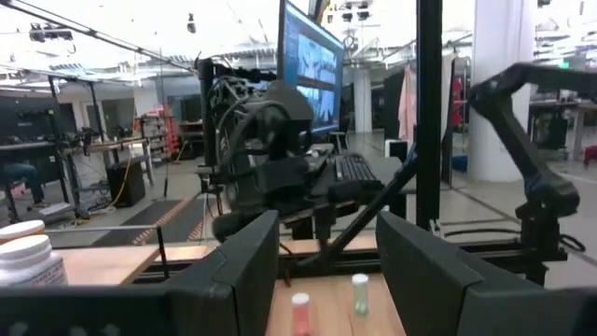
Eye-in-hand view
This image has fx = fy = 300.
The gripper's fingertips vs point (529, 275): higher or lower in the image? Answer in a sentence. In the image, the gripper's fingertips appear higher than point (529, 275).
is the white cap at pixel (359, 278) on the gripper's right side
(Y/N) Y
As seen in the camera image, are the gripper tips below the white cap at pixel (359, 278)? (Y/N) N.
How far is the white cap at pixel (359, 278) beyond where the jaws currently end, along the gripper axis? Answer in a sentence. Moving straight along its axis, the tool tip reaches the level of the white cap at pixel (359, 278) after 12.2 inches.
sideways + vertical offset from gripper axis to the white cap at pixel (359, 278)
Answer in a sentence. Aligning the claw with the white cap at pixel (359, 278) in the gripper's own frame takes 3.3 inches to the right and 11.0 inches down.
